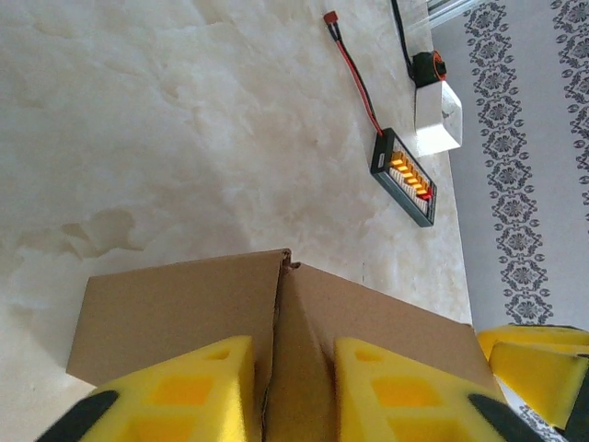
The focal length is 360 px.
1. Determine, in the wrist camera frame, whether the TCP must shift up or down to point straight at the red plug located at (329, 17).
It has to go up to point at the red plug located at (329, 17).
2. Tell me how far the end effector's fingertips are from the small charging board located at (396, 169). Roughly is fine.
Close to 39 centimeters.
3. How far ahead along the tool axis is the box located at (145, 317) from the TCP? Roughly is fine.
The box located at (145, 317) is 4 centimeters ahead.
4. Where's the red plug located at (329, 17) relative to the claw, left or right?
Looks like right.
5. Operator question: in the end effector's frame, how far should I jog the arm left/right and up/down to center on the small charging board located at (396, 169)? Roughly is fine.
The alignment correction needed for the small charging board located at (396, 169) in the tool frame is 13 centimeters to the right and 6 centimeters down.
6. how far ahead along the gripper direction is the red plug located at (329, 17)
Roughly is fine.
39 centimeters or so.
